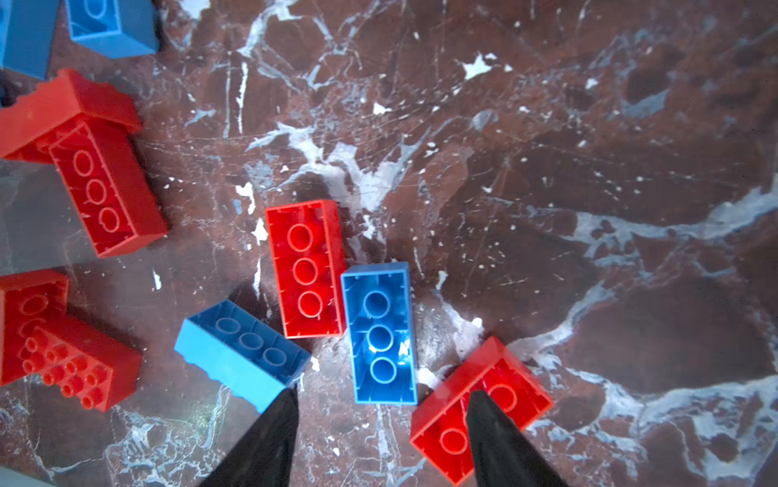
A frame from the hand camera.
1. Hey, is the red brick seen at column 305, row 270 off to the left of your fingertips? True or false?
True.
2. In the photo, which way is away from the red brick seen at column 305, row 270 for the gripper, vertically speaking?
Down.
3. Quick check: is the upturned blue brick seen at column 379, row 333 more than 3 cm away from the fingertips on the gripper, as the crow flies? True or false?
True.
